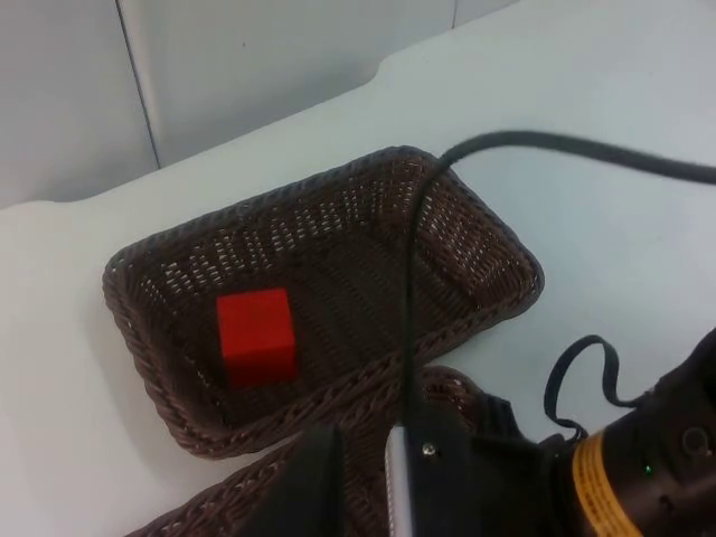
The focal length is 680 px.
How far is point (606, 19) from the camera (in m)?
0.873
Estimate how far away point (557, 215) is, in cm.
64.9
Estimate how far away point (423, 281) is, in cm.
57.3
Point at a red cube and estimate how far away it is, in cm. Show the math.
Pixel: (257, 336)
Edge pixels: (251, 292), (263, 384)
Size in the image = √((263 - 251)² + (384 - 292)²) = 93 px
True size ≈ 6.8 cm
Distance from the camera = focal length × true size / size in the image = 680 × 6.8 / 93 = 49.7 cm
